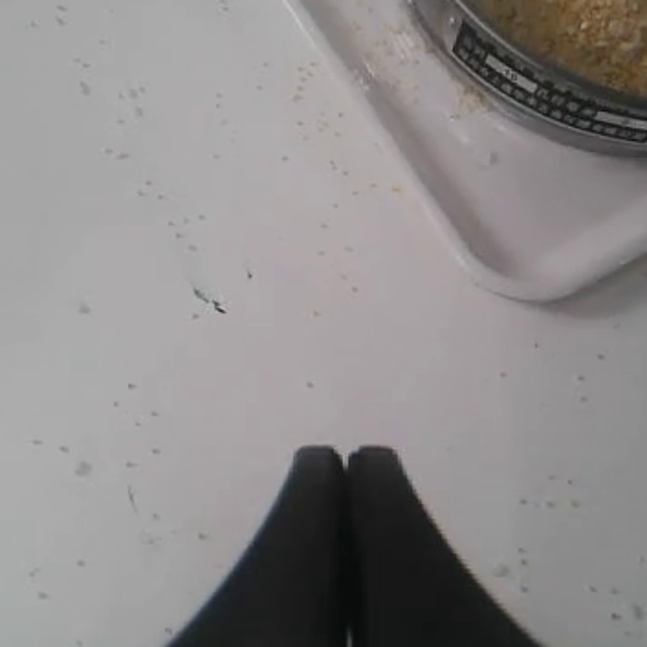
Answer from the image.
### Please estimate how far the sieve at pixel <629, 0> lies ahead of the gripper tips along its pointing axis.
0.236 m

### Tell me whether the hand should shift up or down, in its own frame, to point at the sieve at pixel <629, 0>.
up

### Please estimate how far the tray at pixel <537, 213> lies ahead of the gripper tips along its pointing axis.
0.211 m

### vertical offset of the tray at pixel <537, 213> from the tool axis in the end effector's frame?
0.022 m down

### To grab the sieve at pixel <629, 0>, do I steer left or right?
right

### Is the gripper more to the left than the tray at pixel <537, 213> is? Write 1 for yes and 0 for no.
1

